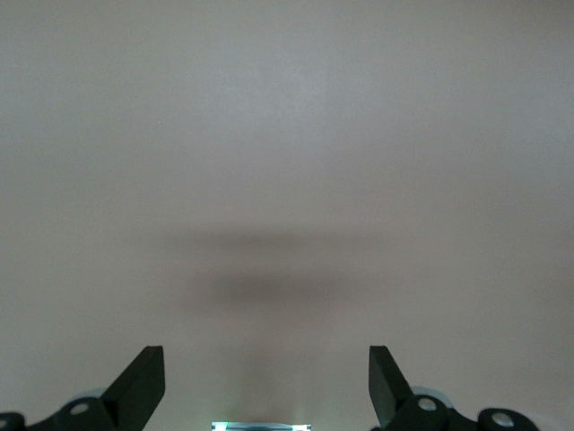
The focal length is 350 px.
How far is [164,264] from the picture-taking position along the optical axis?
23.98 inches

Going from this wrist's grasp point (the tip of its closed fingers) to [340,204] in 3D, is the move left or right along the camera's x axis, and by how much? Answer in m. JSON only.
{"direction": "right", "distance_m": 0.096}

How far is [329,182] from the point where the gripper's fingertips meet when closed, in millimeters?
445

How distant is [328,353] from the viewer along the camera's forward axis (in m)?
0.651

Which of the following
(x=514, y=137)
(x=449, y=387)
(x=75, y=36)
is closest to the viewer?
(x=75, y=36)

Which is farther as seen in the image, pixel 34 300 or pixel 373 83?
pixel 34 300

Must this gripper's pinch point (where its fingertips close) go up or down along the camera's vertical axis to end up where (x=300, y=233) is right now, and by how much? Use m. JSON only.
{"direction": "up", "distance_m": 0.039}

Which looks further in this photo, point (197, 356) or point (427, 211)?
point (197, 356)

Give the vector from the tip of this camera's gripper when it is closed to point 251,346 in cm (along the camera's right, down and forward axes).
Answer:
(-6.1, 17.3, 48.1)

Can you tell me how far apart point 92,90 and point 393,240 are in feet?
1.811

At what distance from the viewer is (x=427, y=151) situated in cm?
57.6

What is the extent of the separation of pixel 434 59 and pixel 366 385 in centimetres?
59.1

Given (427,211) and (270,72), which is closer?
(270,72)

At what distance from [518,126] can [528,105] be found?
0.035 m

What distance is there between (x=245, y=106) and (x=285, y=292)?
1.066 feet

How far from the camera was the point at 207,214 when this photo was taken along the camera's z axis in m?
0.592

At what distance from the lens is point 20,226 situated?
58.9 centimetres

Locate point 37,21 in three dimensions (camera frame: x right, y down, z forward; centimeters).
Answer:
(-38.2, -30.0, 52.3)

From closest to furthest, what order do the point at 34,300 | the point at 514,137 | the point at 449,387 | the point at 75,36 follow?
the point at 75,36 < the point at 514,137 < the point at 34,300 < the point at 449,387

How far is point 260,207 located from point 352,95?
0.236 metres

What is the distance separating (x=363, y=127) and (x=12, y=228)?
0.619 m

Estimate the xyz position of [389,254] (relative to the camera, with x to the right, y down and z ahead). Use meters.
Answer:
(0.176, 0.062, 0.613)

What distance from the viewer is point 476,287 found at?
629mm

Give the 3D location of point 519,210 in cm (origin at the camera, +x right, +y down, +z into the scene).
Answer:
(40.0, -1.5, 60.0)

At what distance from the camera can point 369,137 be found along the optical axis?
570 mm

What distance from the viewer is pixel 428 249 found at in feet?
2.008

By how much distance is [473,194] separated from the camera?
1.945 ft
